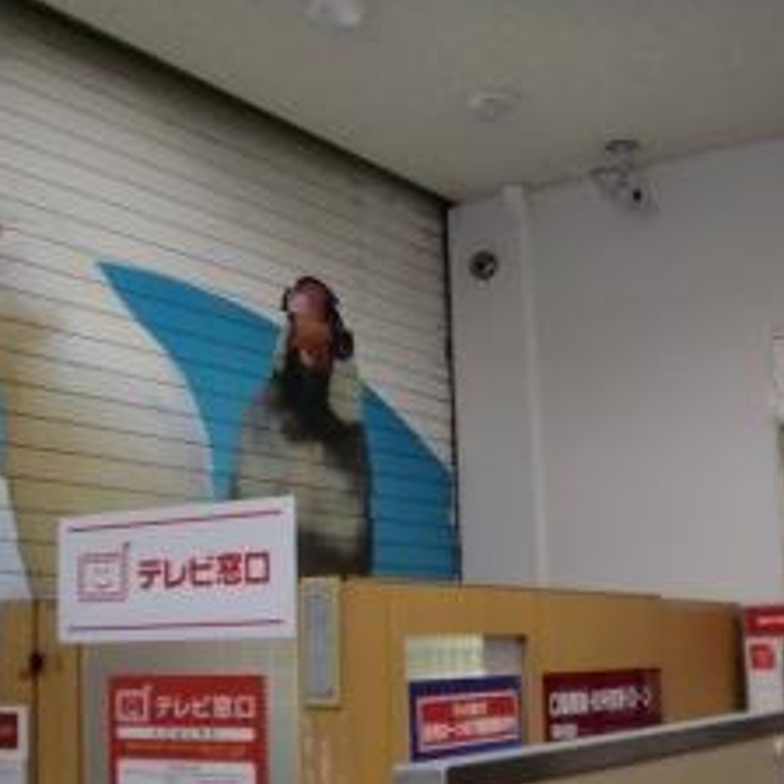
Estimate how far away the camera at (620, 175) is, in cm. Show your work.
Opposite edges: (630, 138), (630, 212)
Physical size ~ 21.1 cm
Size in the image = 212 - 138 = 74 px
Focal length ~ 1540 px
Distance from the camera = focal length * physical size / size in the image = 1540 * 21.1 / 74 = 439.1 cm
